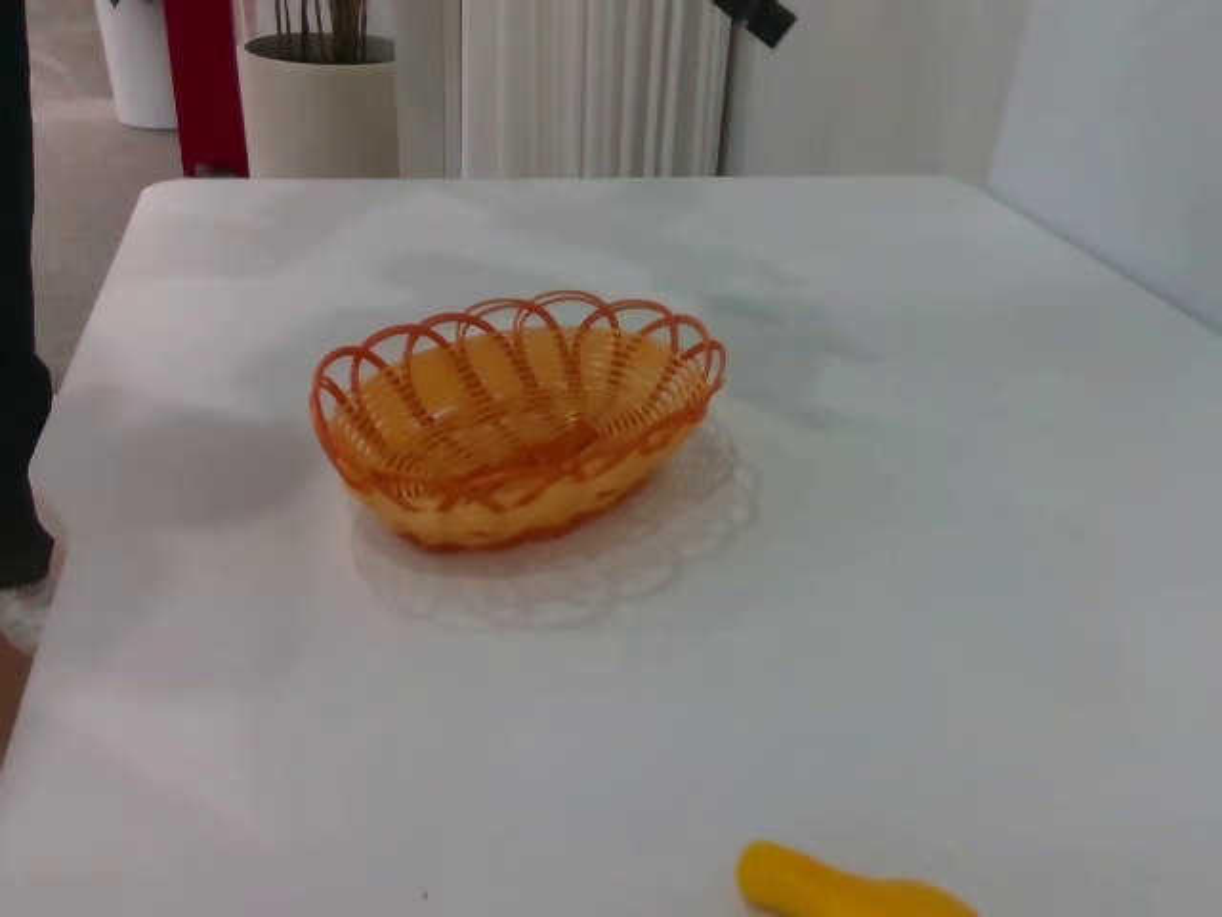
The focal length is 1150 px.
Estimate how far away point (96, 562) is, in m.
0.405
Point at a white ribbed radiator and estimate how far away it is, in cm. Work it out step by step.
Location: (579, 86)
Edge pixels: (463, 88), (724, 88)
Size in pixels = 724 - 463 = 261 px
Actual size ~ 40.5 cm
Distance from the camera = focal length * actual size / size in pixels = 1150 * 40.5 / 261 = 178.4 cm
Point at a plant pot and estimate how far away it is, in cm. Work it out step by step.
Location: (319, 119)
Edge pixels: (243, 106), (396, 106)
Size in pixels = 396 - 243 = 153 px
Actual size ~ 29.1 cm
Distance from the camera = focal length * actual size / size in pixels = 1150 * 29.1 / 153 = 218.7 cm
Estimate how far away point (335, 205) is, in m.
0.762
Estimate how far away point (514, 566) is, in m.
0.417
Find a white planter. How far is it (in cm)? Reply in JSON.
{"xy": [134, 27], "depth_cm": 294.1}
